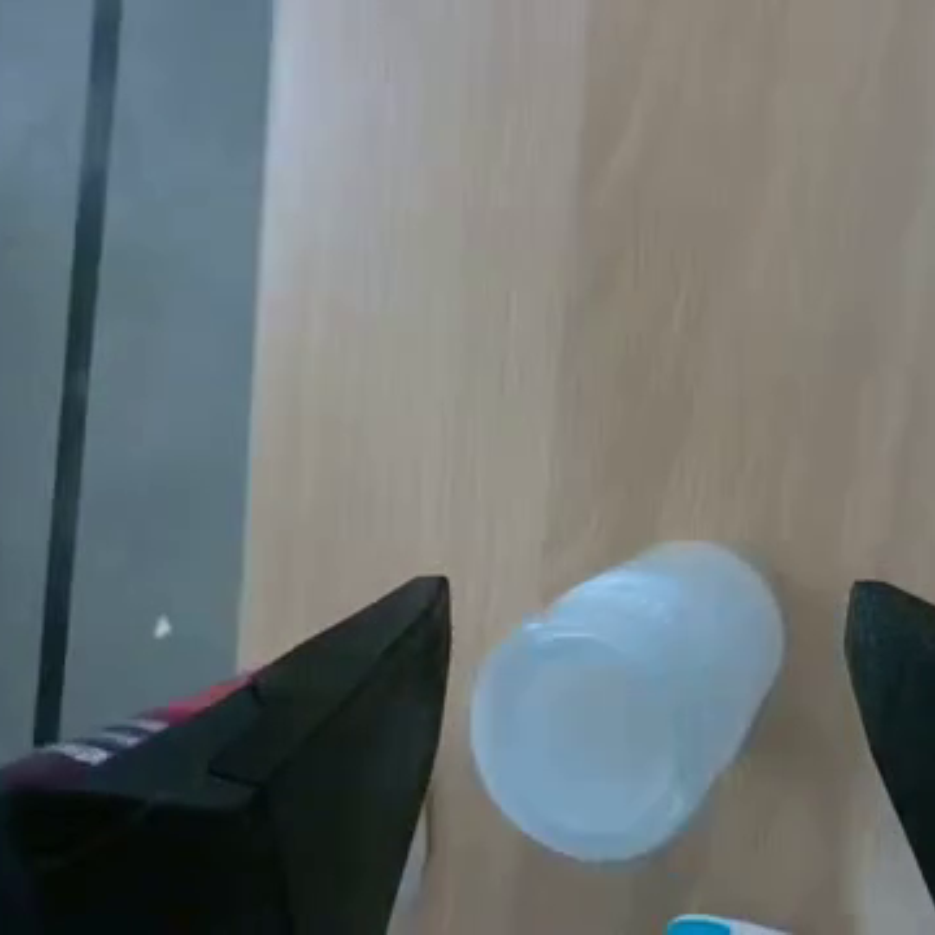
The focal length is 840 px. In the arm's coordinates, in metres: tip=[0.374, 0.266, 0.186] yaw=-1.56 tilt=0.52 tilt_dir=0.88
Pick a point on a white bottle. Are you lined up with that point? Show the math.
White bottle: at (622, 689)
Spot straight below the gripper: (667, 620)
Error right in the image ~ -0.002 m
Error up in the image ~ -0.007 m
Image right, in the arm's axes = (cos(yaw), sin(yaw)) = (cos(-1.56), sin(-1.56)) = (0.011, -1.000)
Image up, in the arm's axes = (-sin(yaw), cos(yaw)) = (1.000, 0.011)
Move = error right * image right + error up * image up = -0.002 * (0.011, -1.000) + (-0.007) * (1.000, 0.011) = (-0.007, 0.002) m
Goal = tip + move = (0.374, 0.266) + (-0.007, 0.002) = (0.367, 0.268) m
Distance to move = sqrt((-0.007)**2 + 0.002**2) = 0.007 m
Lined up (within 0.02 m)? 0.007 < 0.02, so yes
